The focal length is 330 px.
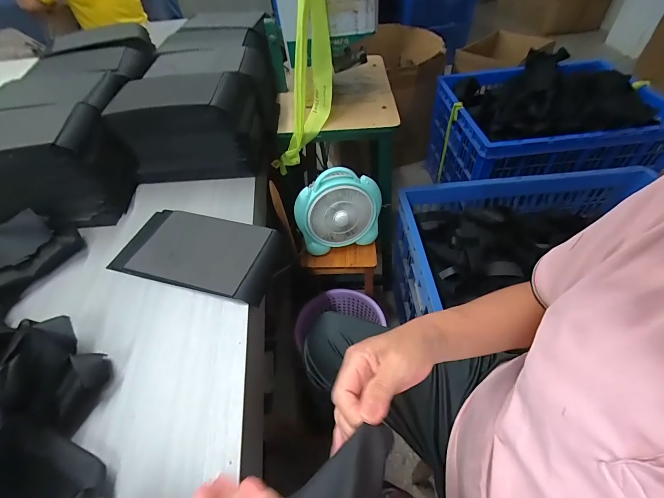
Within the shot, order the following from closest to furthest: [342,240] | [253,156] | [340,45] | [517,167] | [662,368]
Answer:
[662,368] < [253,156] < [340,45] < [342,240] < [517,167]

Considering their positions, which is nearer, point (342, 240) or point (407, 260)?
point (342, 240)

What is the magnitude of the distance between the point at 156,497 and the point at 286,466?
44.7 cm

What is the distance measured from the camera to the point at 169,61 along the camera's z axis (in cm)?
82.0

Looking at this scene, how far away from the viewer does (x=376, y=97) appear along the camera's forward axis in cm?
93.5

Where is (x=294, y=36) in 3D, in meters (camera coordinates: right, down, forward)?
(-0.084, -0.484, 0.755)

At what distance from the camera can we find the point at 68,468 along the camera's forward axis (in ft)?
1.190

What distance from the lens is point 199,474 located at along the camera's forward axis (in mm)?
392

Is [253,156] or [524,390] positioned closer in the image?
[524,390]

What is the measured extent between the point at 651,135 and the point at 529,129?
17.58 inches

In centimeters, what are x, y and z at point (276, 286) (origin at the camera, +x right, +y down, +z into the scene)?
(-16.7, 11.4, 100.3)

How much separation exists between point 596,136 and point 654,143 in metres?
0.235

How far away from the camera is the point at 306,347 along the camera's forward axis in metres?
0.595

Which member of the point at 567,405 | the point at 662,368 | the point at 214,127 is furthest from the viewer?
the point at 214,127

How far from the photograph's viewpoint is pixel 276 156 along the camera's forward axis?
915 millimetres

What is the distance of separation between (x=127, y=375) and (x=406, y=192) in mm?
851

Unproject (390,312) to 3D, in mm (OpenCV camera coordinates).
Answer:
(232, 252, 1319)

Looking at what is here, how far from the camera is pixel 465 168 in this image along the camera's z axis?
1.419 meters

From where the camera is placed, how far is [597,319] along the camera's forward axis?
0.808ft

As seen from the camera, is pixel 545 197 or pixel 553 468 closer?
pixel 553 468

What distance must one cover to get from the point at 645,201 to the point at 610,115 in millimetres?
1363

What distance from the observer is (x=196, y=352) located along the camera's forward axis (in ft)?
1.606

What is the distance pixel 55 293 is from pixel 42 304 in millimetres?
22
